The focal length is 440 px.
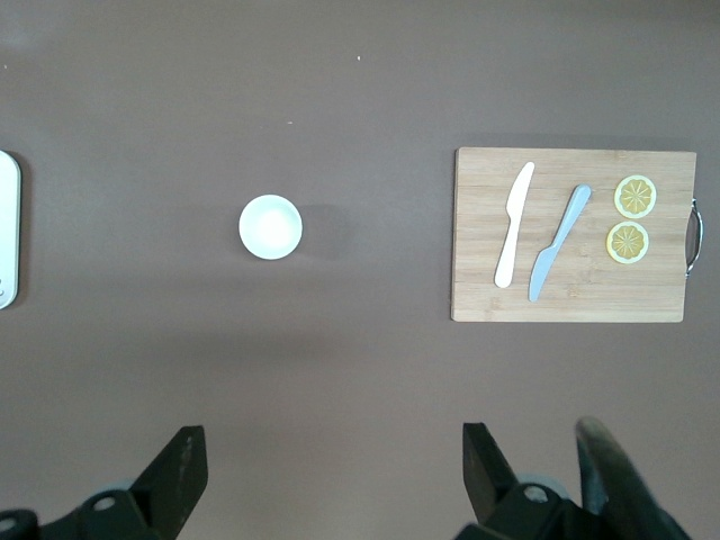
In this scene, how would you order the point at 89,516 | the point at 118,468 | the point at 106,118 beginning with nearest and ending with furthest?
1. the point at 89,516
2. the point at 106,118
3. the point at 118,468

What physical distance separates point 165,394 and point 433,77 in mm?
578

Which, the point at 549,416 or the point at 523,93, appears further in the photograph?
the point at 549,416

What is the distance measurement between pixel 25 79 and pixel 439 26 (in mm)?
558

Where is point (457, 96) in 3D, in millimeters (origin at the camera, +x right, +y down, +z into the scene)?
(128, -238, 587)

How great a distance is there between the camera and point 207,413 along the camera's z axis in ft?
2.036

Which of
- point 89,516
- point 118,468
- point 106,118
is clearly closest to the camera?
point 89,516

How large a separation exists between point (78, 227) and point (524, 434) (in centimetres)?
69.7

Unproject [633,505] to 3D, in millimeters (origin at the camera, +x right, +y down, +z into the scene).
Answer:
(58, 50, 93)

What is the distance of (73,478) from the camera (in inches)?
24.66

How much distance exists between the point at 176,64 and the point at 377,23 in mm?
275

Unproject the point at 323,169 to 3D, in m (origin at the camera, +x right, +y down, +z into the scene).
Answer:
(-0.054, -0.140, 0.593)

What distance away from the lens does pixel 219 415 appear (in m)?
0.621

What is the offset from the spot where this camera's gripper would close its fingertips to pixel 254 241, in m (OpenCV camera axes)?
(-0.122, -0.097, 0.371)

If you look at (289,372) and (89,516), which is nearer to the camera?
(89,516)

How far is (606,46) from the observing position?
584mm

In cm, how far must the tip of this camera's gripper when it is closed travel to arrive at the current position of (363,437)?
49.7

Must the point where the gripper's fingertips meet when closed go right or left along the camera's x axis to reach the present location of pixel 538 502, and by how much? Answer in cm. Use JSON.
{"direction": "right", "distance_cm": 5.1}

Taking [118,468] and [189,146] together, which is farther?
[118,468]

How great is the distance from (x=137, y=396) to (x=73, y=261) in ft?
0.687

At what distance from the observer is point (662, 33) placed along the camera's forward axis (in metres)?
0.583

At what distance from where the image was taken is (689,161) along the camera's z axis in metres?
0.591

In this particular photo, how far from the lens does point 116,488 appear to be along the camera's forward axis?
628mm

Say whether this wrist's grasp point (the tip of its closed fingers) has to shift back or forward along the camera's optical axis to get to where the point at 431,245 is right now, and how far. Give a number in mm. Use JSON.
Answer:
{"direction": "forward", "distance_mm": 441}

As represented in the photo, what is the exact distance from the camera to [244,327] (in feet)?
2.005

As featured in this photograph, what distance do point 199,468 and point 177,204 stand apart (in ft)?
1.696

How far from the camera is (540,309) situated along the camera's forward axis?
60.7 centimetres
